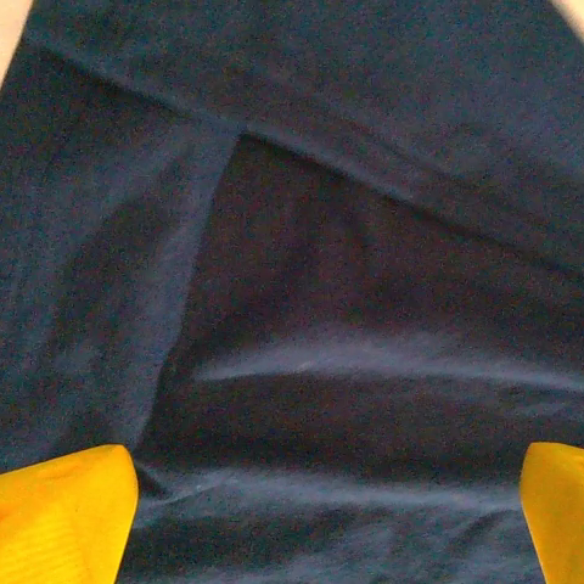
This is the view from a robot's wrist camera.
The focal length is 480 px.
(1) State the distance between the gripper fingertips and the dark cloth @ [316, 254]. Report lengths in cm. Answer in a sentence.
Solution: It's 7.6 centimeters.
